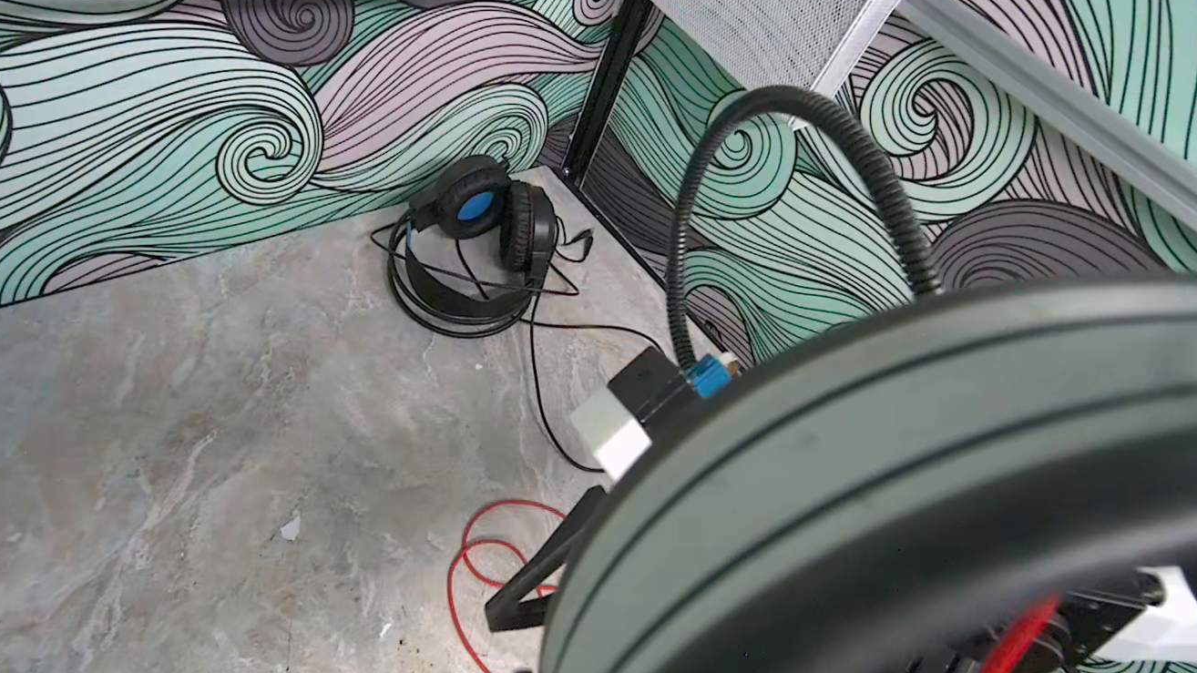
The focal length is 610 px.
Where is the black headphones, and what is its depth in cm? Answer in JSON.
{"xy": [475, 200], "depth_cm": 75.0}
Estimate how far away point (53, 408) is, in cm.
52.1
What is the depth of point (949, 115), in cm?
61.8
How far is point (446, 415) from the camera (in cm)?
63.6
